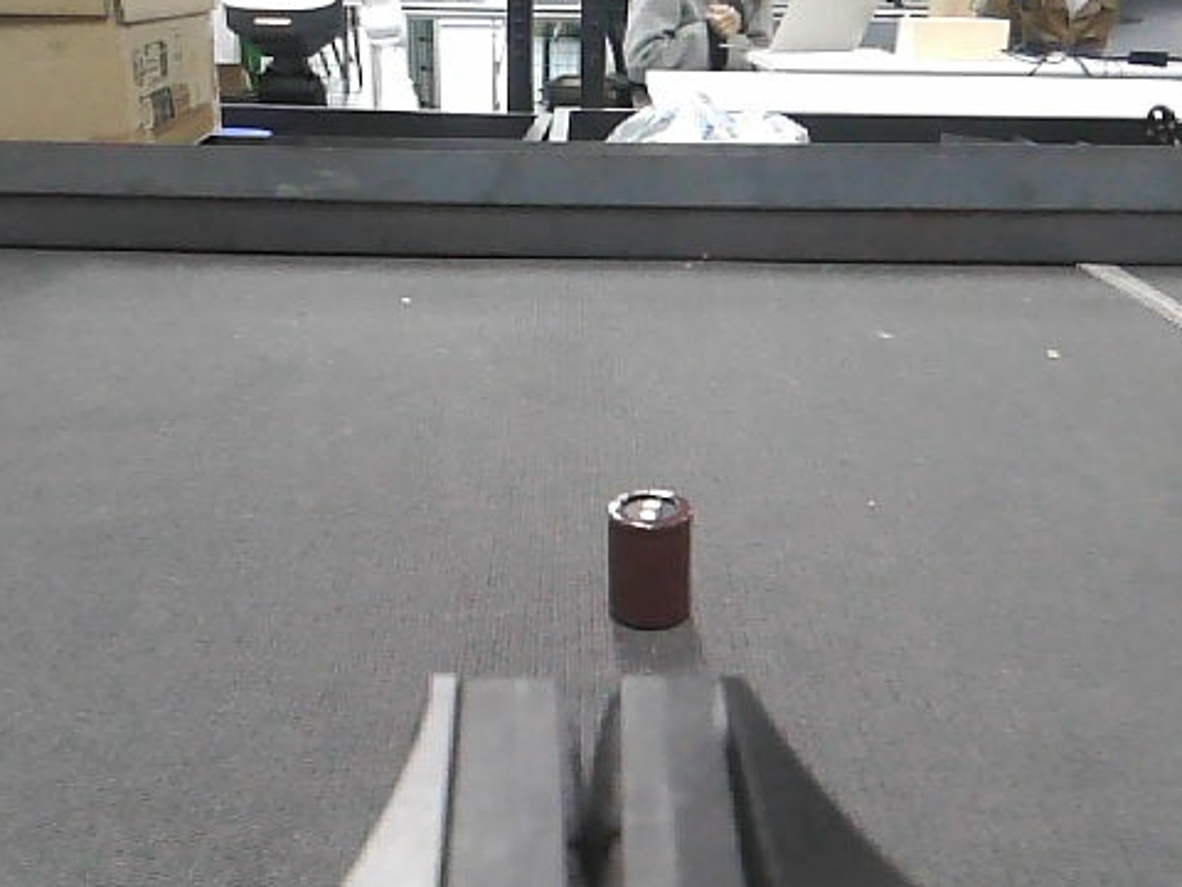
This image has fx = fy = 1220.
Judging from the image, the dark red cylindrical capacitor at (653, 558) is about 0.048 m long.
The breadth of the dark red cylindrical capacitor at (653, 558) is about 0.028 m.
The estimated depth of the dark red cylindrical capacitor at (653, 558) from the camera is 0.416 m.
